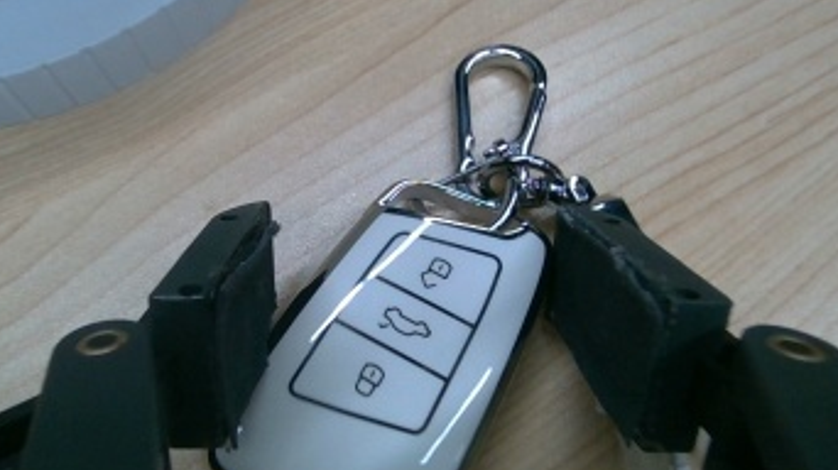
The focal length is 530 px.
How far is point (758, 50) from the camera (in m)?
0.135
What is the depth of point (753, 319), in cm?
10.8
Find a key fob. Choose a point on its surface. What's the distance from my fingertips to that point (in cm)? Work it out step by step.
Where the fingertips would meet: pixel (408, 248), depth ≈ 11.4 cm
Key fob: pixel (407, 326), depth ≈ 9.4 cm
Forward = object depth - fingertip depth = 9.4 - 11.4 = -2.0 cm
Right of the fingertips ≈ -0.2 cm
Down from the fingertips ≈ 1.3 cm
Straight-line distance = √(forward² + right² + down²) = √((-2.0)² + (-0.2)² + 1.3²) = 2.4 cm
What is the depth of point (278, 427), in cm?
7.5
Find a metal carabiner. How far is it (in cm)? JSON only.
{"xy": [508, 57], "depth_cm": 13.5}
